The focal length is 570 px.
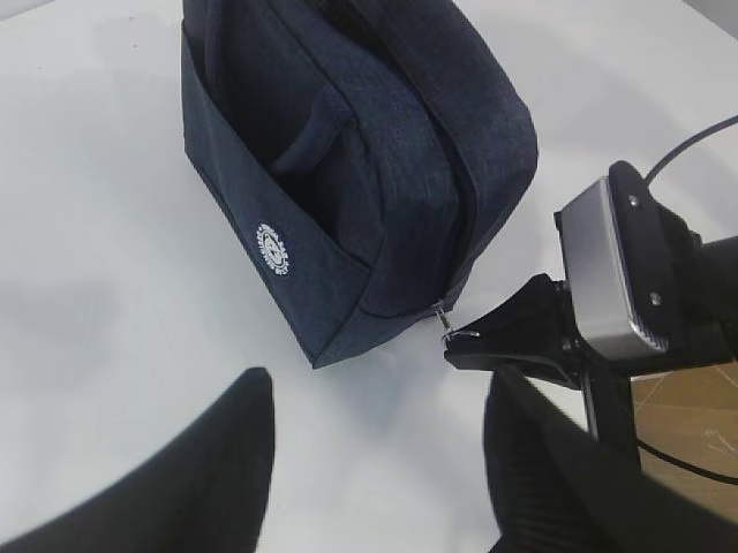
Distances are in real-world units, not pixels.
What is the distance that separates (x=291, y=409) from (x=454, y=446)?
0.11m

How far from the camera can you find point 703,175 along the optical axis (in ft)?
1.72

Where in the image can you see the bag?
[347,151]

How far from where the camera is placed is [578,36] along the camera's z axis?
1.944 feet

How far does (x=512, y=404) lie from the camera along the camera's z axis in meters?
0.10

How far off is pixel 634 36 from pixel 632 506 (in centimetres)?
64.6

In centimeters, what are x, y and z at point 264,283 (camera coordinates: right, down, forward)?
(-7.7, 1.9, 41.4)

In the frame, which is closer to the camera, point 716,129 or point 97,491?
point 97,491

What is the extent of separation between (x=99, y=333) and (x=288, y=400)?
13.4 centimetres

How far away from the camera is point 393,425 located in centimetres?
37.9

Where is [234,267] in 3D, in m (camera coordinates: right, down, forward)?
(-0.099, 0.007, 0.417)

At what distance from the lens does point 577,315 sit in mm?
222

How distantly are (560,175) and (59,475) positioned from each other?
0.44m

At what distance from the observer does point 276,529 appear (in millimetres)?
342

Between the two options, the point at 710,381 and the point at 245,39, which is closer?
the point at 245,39

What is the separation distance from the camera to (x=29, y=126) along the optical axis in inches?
17.80

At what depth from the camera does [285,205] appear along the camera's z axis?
290 millimetres

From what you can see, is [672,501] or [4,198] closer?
[672,501]
